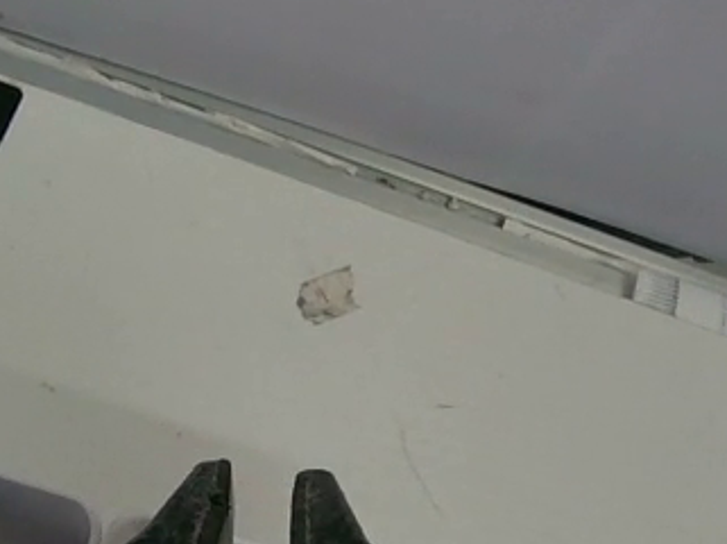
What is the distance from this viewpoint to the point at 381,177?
0.44 meters

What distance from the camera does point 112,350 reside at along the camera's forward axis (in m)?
0.35

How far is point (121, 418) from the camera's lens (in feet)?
1.12

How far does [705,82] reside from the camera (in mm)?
376

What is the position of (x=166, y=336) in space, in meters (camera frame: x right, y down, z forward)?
(-0.081, 0.027, 0.361)

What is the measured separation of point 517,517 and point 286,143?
202 millimetres

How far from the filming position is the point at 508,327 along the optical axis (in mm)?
407

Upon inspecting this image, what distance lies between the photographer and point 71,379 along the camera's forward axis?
0.34 metres

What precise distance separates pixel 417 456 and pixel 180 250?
133 mm

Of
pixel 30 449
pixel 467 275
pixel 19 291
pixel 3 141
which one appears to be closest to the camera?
pixel 30 449

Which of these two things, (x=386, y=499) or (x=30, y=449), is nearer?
(x=30, y=449)

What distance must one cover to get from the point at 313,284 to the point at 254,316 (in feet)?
0.10

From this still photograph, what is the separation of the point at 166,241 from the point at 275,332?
0.06m

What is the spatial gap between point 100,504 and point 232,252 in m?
0.12

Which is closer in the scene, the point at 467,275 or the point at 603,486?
the point at 603,486

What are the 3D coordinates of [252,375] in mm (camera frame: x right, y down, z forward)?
(-46, 43, 364)

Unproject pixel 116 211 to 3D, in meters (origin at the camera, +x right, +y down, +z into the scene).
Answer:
(-0.105, -0.025, 0.379)

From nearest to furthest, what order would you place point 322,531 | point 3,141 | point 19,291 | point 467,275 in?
point 322,531
point 19,291
point 3,141
point 467,275

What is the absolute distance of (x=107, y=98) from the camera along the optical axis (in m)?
0.41

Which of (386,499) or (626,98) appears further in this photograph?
(626,98)

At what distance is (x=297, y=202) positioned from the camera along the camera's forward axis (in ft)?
1.33

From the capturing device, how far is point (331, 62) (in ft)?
1.33

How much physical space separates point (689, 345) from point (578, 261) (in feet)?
0.21
